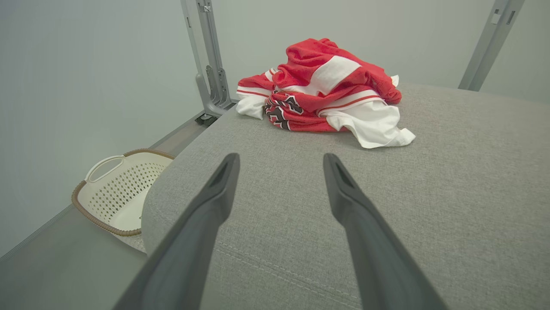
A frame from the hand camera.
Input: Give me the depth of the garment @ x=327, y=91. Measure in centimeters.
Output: 27.4 centimeters
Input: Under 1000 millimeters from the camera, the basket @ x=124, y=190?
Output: Yep
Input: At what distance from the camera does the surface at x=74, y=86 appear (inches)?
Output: 19.5 inches
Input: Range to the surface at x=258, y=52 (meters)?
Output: 0.824 meters
